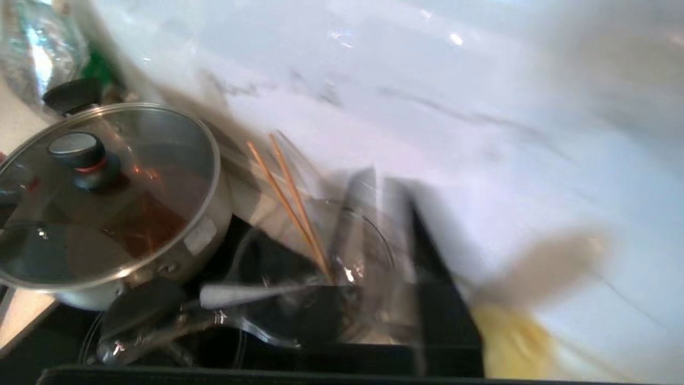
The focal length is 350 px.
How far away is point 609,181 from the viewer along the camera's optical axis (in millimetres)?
237

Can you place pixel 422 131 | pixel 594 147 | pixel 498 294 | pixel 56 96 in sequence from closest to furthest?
1. pixel 594 147
2. pixel 422 131
3. pixel 498 294
4. pixel 56 96

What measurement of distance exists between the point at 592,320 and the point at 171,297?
412 millimetres

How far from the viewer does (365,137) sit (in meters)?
0.345

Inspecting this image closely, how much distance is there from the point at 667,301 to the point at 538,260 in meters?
0.101

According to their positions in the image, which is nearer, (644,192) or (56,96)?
(644,192)

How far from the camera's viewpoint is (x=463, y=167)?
0.302 meters

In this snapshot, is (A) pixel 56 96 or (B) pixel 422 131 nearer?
(B) pixel 422 131

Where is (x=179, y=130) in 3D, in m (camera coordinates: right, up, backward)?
(-0.222, 0.088, -0.455)

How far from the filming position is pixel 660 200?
0.748ft

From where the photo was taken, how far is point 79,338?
1.311 feet

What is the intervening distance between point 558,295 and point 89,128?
0.621 m

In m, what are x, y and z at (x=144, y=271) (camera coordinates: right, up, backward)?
(-0.205, -0.075, -0.345)

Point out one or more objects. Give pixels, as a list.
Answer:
- lidded pot (101, 193)
- clear glass bowl (320, 268)

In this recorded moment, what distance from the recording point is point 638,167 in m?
0.220

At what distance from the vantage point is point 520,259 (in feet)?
1.112

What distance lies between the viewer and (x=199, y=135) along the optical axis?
0.434m

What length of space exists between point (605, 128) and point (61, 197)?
1.822ft
